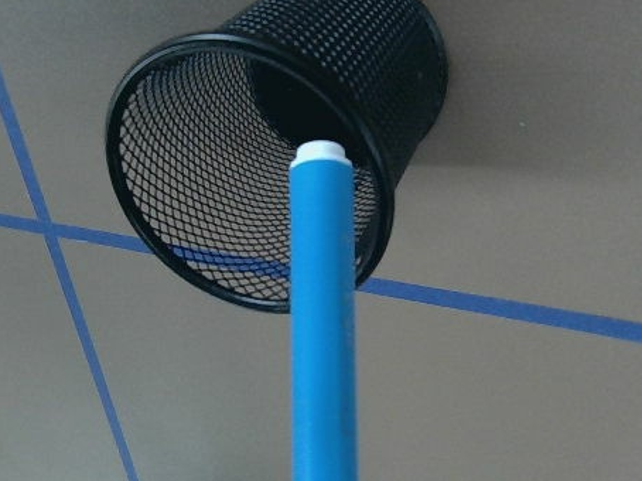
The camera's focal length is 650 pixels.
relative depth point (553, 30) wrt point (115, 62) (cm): -7
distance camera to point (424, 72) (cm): 23
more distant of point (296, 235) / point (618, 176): point (618, 176)
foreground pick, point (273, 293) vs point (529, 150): point (273, 293)
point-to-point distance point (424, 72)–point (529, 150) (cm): 6
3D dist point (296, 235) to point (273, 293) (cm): 8
